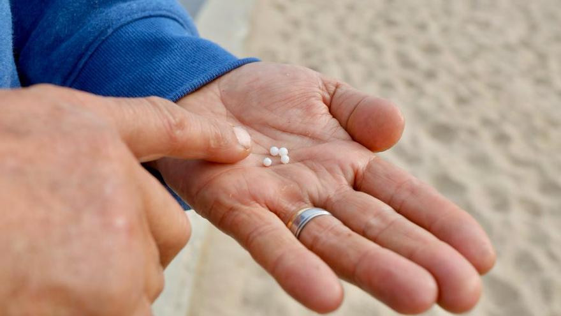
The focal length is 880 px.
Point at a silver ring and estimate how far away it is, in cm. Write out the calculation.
Pixel: (304, 219)
Opposite edges: (288, 228), (322, 209)
Size in pixels = sqrt((322 - 288)**2 + (228 - 209)**2) = 39 px
Actual size ~ 2.1 cm
Depth = focal length * actual size / size in pixels = 880 * 2.1 / 39 = 47.4 cm
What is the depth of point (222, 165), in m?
0.50
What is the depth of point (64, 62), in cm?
56.3
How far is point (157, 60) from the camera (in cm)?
56.2
